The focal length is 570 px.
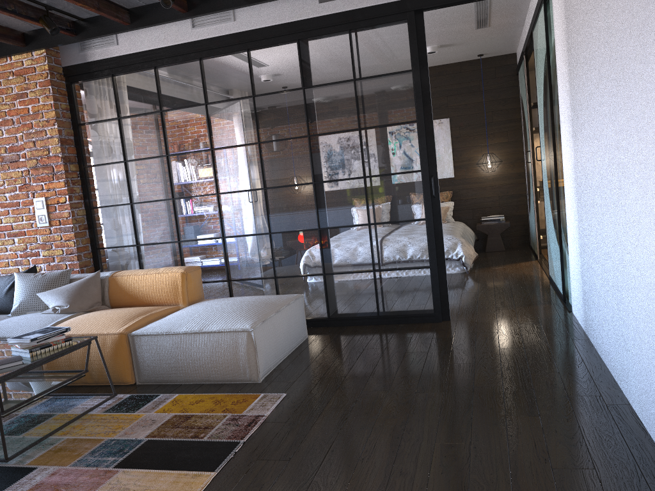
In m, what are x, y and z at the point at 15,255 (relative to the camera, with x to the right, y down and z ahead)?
(-2.86, 0.06, 5.20)

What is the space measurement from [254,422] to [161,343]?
1050 millimetres

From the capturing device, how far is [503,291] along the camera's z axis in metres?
5.33

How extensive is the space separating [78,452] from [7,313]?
2.40 m

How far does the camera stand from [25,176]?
5062mm

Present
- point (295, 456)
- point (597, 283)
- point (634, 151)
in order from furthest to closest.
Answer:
1. point (597, 283)
2. point (295, 456)
3. point (634, 151)

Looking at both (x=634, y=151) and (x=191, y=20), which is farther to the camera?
(x=191, y=20)

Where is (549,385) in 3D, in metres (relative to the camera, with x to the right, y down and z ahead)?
(1.15, 0.71, 2.94)

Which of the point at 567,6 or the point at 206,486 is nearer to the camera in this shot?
the point at 206,486

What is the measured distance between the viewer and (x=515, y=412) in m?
2.66

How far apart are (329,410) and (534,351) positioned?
4.59 ft

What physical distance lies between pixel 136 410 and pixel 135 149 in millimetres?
2575

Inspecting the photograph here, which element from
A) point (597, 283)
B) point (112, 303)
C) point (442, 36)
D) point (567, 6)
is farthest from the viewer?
point (442, 36)

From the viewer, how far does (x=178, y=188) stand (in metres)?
4.90

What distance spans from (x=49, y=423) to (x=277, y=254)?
2159mm

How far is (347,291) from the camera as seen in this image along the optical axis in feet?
15.2

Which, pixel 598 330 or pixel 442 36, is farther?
pixel 442 36

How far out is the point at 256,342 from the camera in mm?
3465

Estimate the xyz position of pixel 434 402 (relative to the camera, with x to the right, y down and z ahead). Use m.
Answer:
(0.54, 0.78, 2.88)

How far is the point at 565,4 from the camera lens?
11.6ft

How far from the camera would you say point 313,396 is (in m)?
3.15

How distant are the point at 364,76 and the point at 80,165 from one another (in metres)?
2.69

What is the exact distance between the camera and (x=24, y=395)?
3.09 meters
